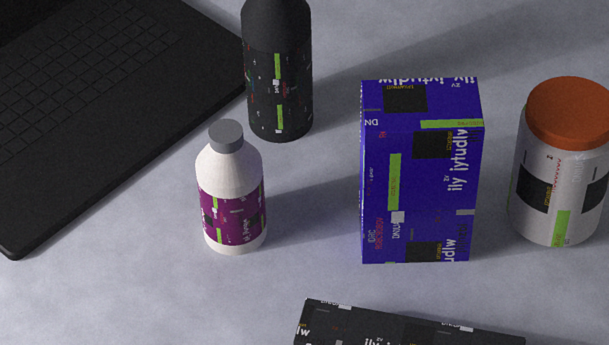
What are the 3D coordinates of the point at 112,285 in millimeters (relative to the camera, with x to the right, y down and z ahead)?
(-175, 103, 1141)

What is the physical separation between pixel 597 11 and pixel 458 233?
389 mm

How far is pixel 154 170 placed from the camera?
1232 millimetres

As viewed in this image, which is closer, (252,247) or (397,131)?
(397,131)

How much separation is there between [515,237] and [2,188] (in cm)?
48.9

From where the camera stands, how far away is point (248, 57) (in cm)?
118.3

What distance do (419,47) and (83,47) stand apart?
0.357 meters

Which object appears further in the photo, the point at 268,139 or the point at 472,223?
the point at 268,139

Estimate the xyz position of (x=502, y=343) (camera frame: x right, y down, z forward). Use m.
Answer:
(0.165, 0.143, 1.047)

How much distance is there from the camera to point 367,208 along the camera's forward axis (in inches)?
42.92

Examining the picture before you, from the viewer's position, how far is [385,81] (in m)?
1.057

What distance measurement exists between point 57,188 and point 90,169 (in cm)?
3.7

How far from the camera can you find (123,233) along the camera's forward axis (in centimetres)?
118.0

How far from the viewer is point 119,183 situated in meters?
1.216

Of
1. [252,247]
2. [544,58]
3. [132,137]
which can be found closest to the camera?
[252,247]

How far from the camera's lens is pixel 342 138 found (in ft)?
4.118

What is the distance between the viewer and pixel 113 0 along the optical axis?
138.2 centimetres
